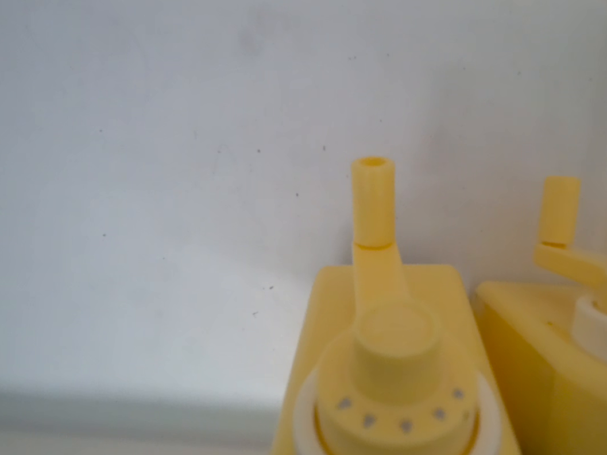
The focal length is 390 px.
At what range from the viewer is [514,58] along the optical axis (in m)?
0.13

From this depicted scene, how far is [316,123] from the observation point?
14.3cm

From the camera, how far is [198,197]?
0.505ft

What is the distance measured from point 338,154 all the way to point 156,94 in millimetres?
66

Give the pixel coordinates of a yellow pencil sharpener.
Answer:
[391, 448]

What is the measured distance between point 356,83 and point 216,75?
0.05 meters

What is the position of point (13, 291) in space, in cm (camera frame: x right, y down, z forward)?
(-10.6, 2.4, 17.3)

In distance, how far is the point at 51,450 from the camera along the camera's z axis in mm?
169

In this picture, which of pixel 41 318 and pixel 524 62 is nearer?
pixel 524 62

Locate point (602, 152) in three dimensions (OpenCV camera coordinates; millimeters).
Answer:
(108, -26, 121)

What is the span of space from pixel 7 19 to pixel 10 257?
3.06 inches

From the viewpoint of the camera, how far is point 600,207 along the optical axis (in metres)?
0.12

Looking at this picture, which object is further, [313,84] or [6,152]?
[6,152]

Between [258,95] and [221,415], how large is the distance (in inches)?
4.52

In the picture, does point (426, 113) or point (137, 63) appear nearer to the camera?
point (426, 113)

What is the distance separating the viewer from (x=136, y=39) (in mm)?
154

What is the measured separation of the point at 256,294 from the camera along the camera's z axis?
6.00 inches

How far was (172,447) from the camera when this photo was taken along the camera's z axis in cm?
16.5
